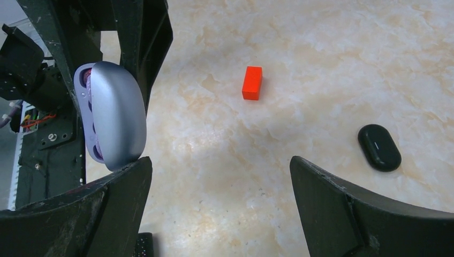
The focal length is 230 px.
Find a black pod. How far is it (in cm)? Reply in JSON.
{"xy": [379, 147], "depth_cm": 29.9}
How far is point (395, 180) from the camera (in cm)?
30.0
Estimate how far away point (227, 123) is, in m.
0.375
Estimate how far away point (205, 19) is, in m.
0.485
